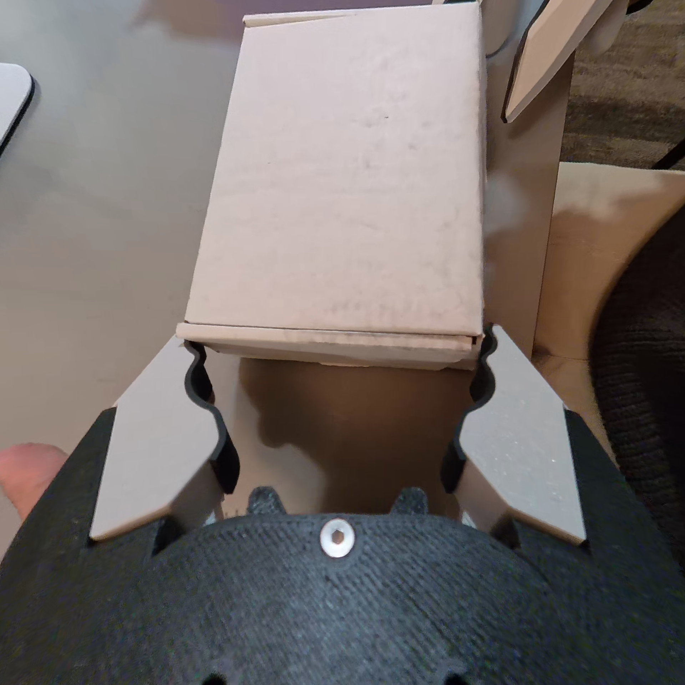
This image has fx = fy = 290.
Q1. Estimate the distance from the camera to the spot at [605, 351].
A1. Relative to the camera, the spot at [605, 351] sits at a depth of 18.5 cm.

Q2. Please report the distance between the lens and the spot at [364, 467].
A2. Seen from the camera, the spot at [364, 467] lies at a depth of 13.8 cm.

Q3. Which is more close to camera, the spot at [319, 491] or the spot at [300, 146]?
A3. Of the spot at [319, 491] and the spot at [300, 146], the one in front from the camera's view is the spot at [300, 146].

